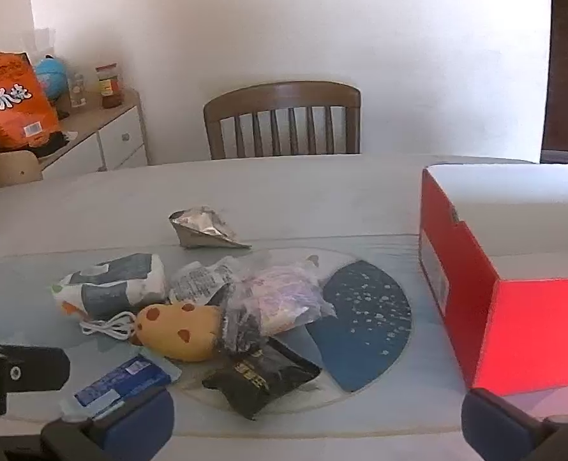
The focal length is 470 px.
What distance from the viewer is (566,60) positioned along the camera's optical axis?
255.3cm

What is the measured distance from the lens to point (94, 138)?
112.5cm

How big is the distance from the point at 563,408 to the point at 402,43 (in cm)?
119.2

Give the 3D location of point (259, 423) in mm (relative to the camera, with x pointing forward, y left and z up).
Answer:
(318, 19, -136)

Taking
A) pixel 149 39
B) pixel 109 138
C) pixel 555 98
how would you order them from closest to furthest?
pixel 109 138, pixel 149 39, pixel 555 98

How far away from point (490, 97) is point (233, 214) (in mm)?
1032

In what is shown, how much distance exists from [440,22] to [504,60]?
0.223 meters

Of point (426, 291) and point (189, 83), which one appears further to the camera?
point (189, 83)

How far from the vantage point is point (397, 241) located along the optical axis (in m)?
0.530

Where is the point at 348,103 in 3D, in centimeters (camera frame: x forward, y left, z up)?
(130.0, -17.7, 36.0)

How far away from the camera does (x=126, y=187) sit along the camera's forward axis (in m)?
0.771

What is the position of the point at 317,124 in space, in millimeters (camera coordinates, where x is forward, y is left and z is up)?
(1377, -95, 313)

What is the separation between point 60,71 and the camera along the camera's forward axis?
1.296m

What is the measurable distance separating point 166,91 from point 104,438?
56.12 inches

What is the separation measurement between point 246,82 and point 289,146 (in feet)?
0.771

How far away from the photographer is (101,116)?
4.154 feet

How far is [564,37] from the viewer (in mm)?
2488

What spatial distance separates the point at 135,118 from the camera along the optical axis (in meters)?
1.377

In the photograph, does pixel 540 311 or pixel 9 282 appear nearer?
pixel 540 311

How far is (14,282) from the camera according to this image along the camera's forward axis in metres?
0.534

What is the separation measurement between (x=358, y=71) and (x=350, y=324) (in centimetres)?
107.4

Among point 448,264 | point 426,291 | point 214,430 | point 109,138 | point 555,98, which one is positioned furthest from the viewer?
point 555,98
